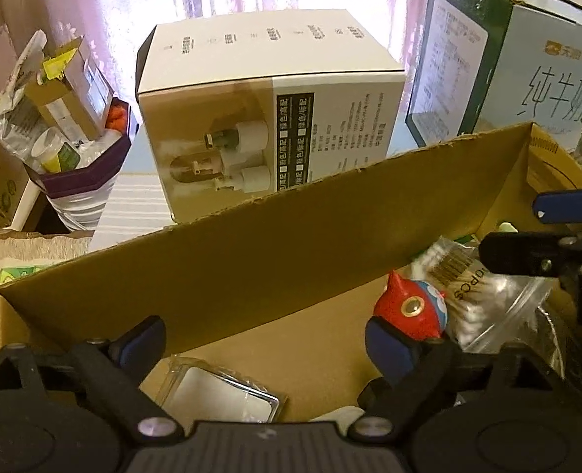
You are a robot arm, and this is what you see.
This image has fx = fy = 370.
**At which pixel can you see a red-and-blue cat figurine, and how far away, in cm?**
[412, 309], 19.1 cm

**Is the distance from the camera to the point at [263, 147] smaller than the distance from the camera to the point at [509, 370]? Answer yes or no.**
No

